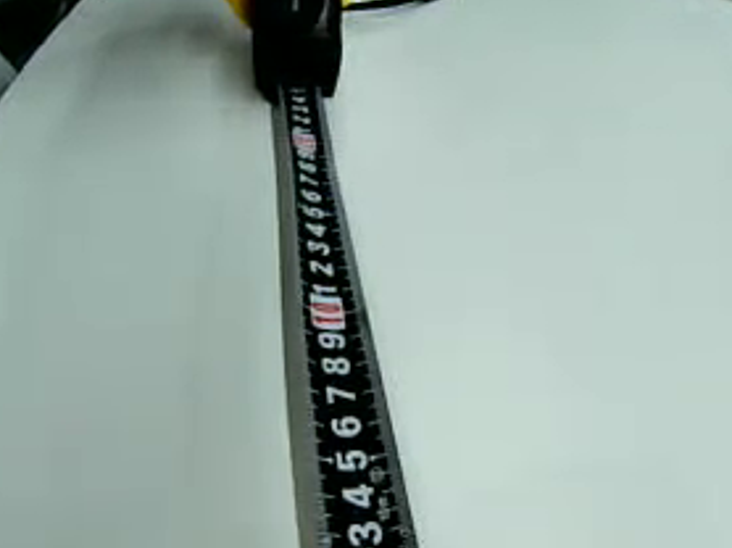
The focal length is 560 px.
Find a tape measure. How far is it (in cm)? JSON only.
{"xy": [348, 483], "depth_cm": 14.2}
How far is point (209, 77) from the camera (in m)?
0.28
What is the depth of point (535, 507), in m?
0.15
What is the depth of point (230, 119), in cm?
25.3
